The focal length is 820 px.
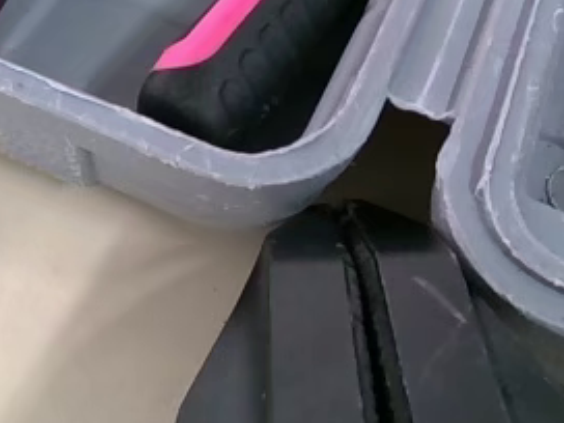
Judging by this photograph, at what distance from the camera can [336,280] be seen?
0.257ft

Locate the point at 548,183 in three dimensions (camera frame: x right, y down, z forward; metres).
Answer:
(0.034, -0.004, 0.104)

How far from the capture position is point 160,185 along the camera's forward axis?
0.288 feet

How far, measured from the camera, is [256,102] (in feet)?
0.29

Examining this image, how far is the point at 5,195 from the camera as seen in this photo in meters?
0.10

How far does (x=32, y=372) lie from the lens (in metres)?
0.09

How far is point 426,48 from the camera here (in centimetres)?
9.0

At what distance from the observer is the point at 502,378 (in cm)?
7.0

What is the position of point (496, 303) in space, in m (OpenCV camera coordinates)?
(0.021, 0.009, 0.079)

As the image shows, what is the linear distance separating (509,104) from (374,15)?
19mm

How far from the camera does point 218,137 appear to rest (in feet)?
0.29

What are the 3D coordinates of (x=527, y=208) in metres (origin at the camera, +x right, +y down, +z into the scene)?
(0.025, 0.000, 0.083)

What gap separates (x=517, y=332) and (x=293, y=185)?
26 mm

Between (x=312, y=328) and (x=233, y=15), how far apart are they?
0.123ft

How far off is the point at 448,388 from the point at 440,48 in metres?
0.04

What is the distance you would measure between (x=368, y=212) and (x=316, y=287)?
15 millimetres

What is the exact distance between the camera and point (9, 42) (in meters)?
0.10

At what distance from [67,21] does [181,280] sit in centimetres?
3.6
